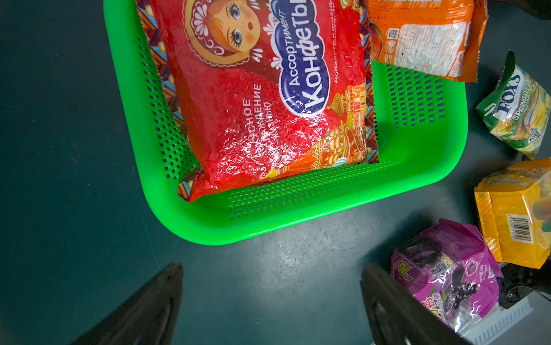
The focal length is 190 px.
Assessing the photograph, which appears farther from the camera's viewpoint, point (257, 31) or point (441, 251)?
point (441, 251)

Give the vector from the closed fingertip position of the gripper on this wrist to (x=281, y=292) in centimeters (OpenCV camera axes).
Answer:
(1.3, 13.1, 20.6)

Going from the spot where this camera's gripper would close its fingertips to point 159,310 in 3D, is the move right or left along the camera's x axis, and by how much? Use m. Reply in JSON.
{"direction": "left", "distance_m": 0.047}

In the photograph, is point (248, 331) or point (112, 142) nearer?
point (112, 142)

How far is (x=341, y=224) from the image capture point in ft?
1.04

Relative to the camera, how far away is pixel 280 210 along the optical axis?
19.8cm

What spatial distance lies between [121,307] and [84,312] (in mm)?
290

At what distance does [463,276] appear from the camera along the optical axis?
29.1 cm

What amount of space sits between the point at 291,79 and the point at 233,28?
65mm

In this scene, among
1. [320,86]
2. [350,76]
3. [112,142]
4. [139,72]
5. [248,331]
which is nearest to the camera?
[139,72]

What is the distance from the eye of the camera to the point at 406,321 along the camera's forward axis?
6.6 centimetres

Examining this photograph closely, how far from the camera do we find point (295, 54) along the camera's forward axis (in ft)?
0.61

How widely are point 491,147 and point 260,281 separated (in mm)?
499

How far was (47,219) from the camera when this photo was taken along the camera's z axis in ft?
0.77

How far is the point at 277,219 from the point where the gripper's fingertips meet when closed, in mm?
96

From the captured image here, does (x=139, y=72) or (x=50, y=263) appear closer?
(x=139, y=72)

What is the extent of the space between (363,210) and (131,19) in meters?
0.36

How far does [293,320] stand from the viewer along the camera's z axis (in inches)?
12.09

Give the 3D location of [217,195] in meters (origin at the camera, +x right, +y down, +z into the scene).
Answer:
(-0.065, 0.029, 0.225)

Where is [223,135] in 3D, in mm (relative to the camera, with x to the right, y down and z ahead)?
(-45, -28, 176)

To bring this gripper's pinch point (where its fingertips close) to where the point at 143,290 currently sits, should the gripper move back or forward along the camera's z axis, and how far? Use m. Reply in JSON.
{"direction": "back", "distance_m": 0.020}

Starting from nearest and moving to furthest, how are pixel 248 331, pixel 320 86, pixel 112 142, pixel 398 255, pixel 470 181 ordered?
pixel 320 86
pixel 112 142
pixel 248 331
pixel 398 255
pixel 470 181

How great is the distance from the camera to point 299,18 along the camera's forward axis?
188 mm

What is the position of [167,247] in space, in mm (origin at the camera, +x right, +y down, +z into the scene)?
(-145, 101, 265)

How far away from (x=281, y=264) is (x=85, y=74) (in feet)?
1.16

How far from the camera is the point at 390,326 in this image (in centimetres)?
7.8

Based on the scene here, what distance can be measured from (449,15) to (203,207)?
300mm
